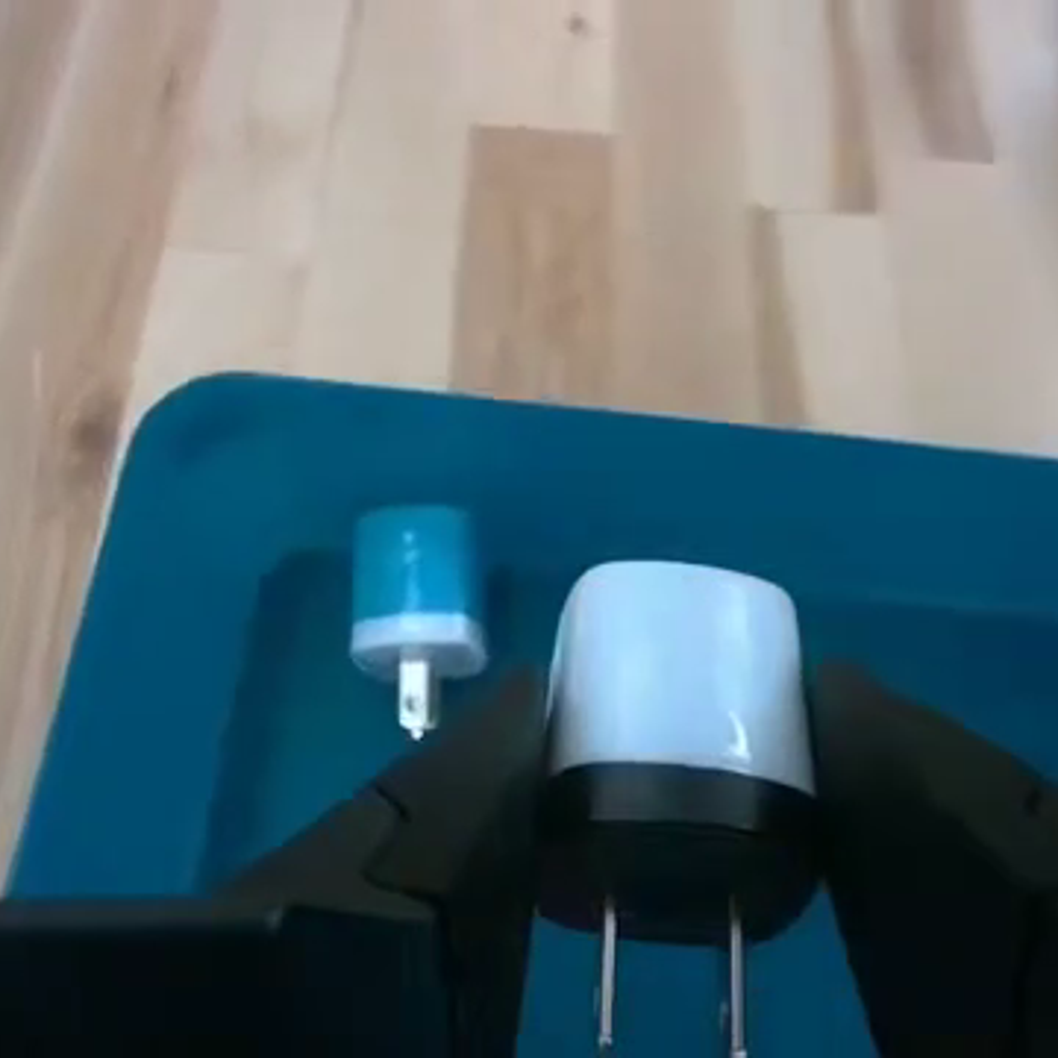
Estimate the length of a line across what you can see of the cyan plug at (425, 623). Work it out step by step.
True size ≈ 2.9 cm
Endpoints: (351, 623), (483, 623)
Size in pixels = 483 - 351 = 132 px
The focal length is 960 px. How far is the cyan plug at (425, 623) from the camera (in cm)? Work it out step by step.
Depth = focal length × true size / size in pixels = 960 × 2.9 / 132 = 21.1 cm
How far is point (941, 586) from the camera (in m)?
0.249
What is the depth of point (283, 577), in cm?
24.5
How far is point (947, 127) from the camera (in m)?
0.328
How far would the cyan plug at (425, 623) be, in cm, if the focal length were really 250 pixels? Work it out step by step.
Depth = focal length × true size / size in pixels = 250 × 2.9 / 132 = 5.5 cm
